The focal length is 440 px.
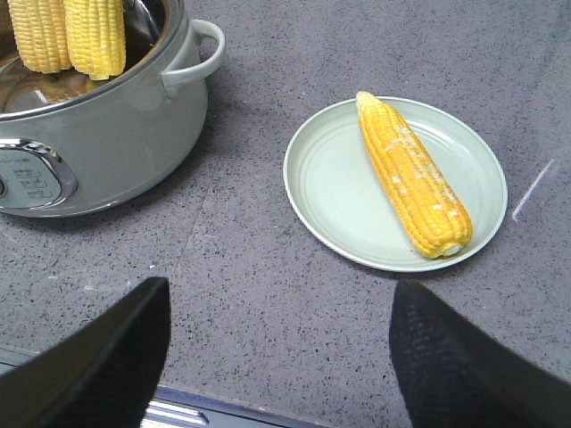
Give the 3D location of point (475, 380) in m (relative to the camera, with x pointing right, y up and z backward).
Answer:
(0.032, -0.030, -0.075)

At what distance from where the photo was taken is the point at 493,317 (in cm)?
35.0

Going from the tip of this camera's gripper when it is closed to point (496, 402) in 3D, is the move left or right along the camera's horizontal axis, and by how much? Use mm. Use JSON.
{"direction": "right", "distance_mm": 32}

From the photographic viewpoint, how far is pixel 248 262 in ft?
1.232

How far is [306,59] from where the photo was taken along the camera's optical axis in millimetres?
534

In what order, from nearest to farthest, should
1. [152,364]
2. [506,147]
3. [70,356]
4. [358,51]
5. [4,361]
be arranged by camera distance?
[70,356], [152,364], [4,361], [506,147], [358,51]

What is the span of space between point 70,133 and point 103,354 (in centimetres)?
26.5

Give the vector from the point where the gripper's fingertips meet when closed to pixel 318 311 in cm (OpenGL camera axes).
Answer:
(2.6, -5.7, -23.0)

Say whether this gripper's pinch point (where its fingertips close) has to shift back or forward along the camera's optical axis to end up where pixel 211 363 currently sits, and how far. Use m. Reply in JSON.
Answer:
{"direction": "forward", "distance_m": 0.208}

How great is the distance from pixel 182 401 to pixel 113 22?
31.8 centimetres

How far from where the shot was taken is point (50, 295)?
35.7cm

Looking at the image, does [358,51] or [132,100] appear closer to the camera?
[132,100]

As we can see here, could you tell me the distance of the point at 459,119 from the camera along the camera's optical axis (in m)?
0.475

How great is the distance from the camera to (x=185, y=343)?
1.102 feet

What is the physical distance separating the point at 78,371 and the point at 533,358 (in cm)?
35.1

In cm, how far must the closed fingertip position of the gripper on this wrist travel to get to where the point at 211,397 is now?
23.0

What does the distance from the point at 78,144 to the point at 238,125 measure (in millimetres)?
187

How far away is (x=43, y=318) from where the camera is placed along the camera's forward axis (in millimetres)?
346

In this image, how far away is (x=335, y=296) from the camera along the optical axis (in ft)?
1.173

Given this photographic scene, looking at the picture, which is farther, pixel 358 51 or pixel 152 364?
pixel 358 51

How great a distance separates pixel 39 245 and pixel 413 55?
0.452 m

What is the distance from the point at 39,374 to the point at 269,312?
0.287 meters

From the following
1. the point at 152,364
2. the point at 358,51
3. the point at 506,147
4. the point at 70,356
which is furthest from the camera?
the point at 358,51

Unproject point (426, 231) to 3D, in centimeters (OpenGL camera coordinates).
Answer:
(10.8, -2.4, -34.5)

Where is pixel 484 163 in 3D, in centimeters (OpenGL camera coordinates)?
(18.2, 3.5, -41.0)

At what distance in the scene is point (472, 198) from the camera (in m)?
0.398

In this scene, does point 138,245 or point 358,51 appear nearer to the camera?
point 138,245
